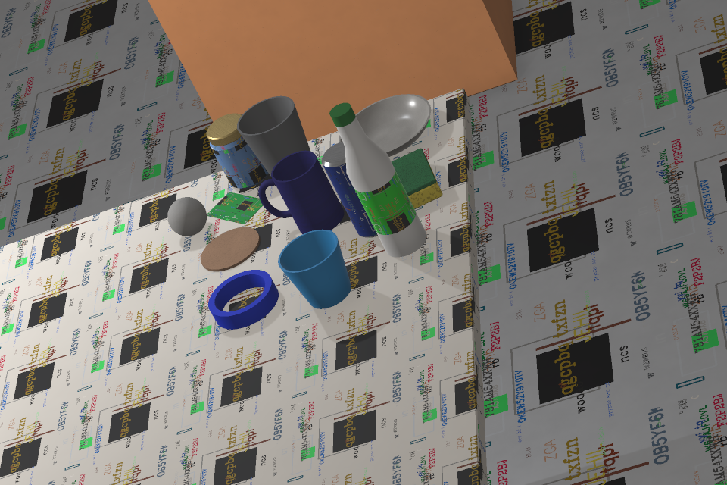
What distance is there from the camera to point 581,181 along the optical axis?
14.563 feet

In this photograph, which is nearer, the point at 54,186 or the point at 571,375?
the point at 571,375

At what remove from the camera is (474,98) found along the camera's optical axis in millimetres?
4799

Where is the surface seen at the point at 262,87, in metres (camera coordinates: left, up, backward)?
(0.194, 0.298, -4.799)

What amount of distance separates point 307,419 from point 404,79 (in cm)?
171.5

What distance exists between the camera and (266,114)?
361.8cm

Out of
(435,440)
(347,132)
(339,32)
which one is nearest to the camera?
(435,440)

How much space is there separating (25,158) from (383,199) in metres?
2.161

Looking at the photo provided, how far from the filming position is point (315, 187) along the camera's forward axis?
3445 mm

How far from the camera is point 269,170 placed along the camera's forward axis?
11.811 ft

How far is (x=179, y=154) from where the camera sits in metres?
5.084

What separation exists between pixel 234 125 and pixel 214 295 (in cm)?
30.7

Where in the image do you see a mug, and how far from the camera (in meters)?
[304,192], 3.441 meters

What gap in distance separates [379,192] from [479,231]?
116.0 cm

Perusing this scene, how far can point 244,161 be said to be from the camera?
362.4 centimetres

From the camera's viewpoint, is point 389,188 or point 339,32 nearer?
point 389,188

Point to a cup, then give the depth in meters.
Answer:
[273,130], 3.537 meters

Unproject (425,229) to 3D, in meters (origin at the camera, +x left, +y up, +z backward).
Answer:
(-0.084, 0.017, -3.389)

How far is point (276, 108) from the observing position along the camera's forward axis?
3613 millimetres
